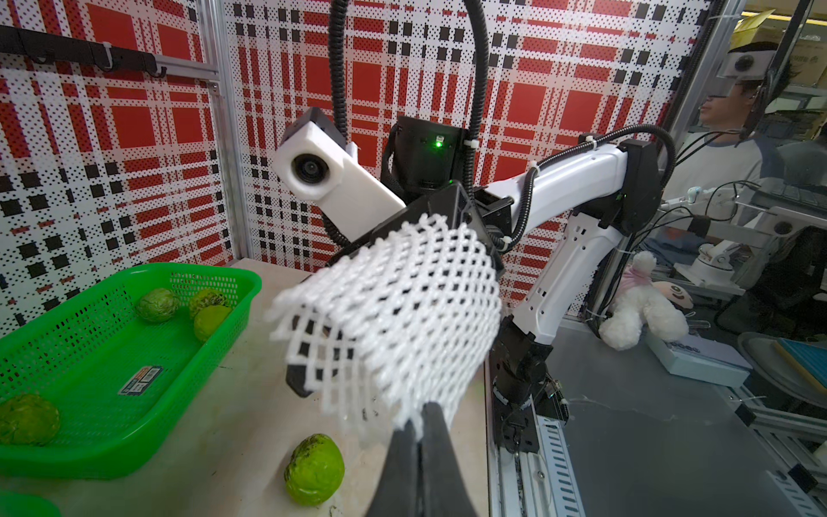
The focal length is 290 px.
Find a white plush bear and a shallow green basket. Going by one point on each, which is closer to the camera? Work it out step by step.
White plush bear: at (642, 306), depth ≈ 71.9 cm
Shallow green basket: at (79, 352), depth ≈ 47.0 cm
Compare the depths: 47.0 < 71.9
Closer to the camera: shallow green basket
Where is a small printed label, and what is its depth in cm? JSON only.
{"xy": [142, 379], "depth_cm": 47.2}
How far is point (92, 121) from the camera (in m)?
0.500
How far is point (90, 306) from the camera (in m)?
0.488
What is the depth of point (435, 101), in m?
0.658
